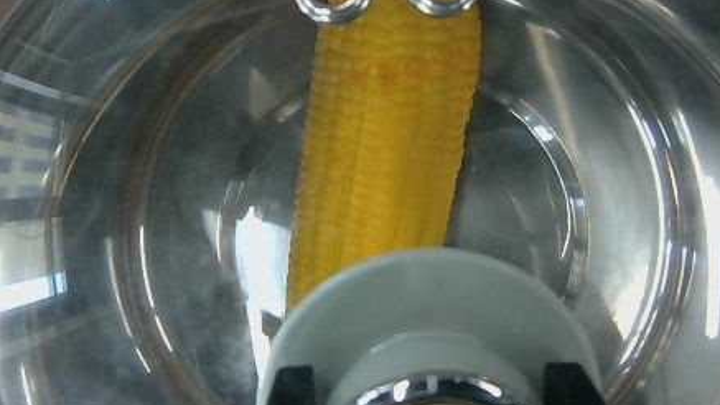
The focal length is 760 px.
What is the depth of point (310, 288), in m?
0.236
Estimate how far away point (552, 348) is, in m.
0.156
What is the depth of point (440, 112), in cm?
22.1
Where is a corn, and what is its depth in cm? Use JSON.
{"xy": [384, 144], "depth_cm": 22.0}
